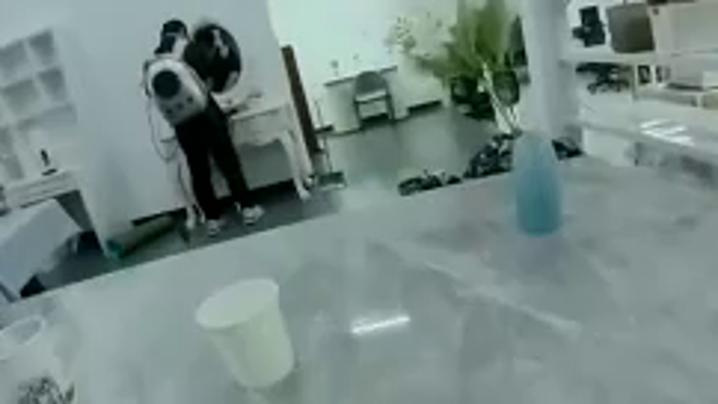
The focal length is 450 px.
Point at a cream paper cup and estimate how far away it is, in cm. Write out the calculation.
Pixel: (247, 331)
Edges: (220, 352), (284, 320)
Size in the image = √((284 - 220)² + (352 - 320)²) = 72 px
True size ≈ 5.8 cm
Depth = focal length × true size / size in the image = 450 × 5.8 / 72 = 36.2 cm
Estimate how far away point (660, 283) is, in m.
0.368
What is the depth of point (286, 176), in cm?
355.7
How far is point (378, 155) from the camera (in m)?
4.293
